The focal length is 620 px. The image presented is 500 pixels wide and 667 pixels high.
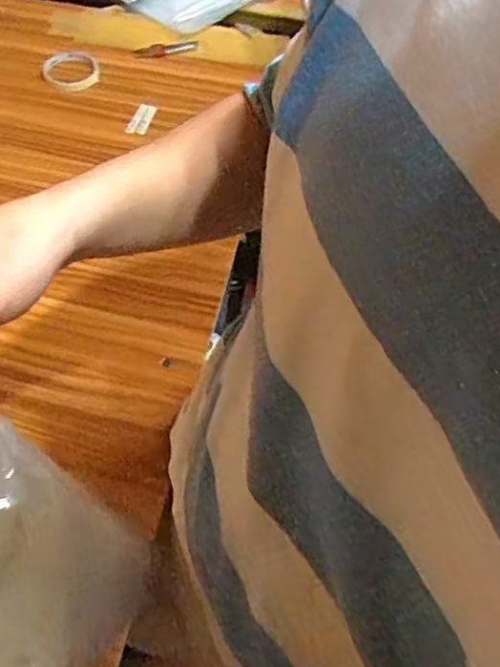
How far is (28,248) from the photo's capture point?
0.305 metres

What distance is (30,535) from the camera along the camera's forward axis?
12.17 inches

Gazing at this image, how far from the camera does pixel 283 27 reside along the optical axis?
3.143 feet

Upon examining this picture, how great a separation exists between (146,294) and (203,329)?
7.3 cm

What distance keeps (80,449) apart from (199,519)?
0.187 meters

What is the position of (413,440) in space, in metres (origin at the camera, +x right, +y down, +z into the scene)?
(0.058, 0.036, 0.254)

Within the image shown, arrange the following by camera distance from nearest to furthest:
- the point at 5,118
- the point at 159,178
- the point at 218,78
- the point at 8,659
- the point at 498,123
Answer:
1. the point at 498,123
2. the point at 8,659
3. the point at 159,178
4. the point at 5,118
5. the point at 218,78

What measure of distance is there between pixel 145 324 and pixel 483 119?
1.592 feet

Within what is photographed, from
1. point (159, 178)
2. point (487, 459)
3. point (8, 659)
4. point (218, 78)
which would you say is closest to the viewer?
point (487, 459)

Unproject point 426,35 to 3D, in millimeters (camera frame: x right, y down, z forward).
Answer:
(67, -114, 232)

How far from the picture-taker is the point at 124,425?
23.65 inches

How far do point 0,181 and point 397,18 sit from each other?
2.081 ft

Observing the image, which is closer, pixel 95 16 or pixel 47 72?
pixel 47 72

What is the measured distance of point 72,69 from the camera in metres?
0.857

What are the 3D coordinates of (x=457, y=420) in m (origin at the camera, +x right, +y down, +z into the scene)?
(0.068, 0.027, 0.236)

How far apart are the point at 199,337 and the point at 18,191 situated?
0.323 metres

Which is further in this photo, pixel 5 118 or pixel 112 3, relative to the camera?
pixel 112 3

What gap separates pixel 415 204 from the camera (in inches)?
9.26

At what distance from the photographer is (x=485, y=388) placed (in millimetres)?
229

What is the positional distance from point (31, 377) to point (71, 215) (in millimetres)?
325

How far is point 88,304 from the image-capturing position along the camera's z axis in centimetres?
65.1

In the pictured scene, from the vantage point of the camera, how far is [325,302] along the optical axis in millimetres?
276

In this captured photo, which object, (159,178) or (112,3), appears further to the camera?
(112,3)
